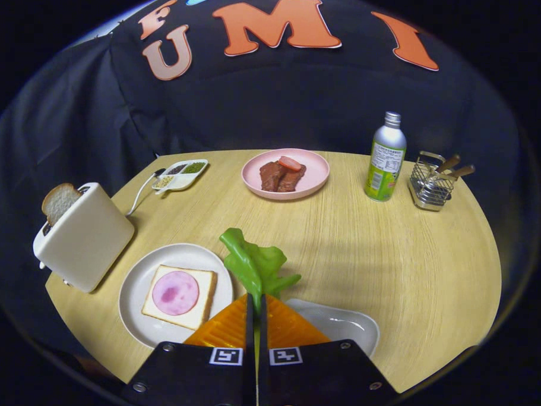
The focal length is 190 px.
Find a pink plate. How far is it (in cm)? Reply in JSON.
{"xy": [250, 172], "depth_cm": 46.4}
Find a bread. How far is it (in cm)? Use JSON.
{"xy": [190, 320], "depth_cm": 20.6}
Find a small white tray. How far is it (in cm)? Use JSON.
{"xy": [182, 180], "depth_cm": 50.6}
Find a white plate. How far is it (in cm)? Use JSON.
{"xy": [184, 255], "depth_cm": 30.2}
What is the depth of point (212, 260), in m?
0.28
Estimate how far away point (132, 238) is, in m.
0.38
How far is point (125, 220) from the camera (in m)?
0.35
